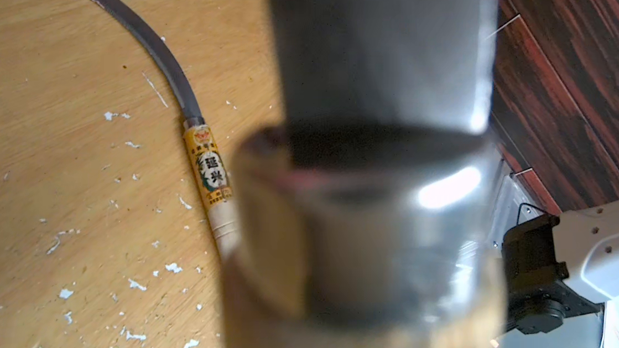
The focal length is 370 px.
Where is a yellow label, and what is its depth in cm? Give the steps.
Location: (210, 171)
Edges: (196, 126), (219, 202)
Apparent span = sqrt((219 - 196)**2 + (202 - 126)**2) = 79 px
Real span ~ 6.0 cm
Distance from the camera = focal length * real span / apparent span = 370 * 6.0 / 79 = 28.1 cm
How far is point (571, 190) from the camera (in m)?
0.63
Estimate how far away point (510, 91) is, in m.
0.59
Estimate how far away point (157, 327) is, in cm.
24.3
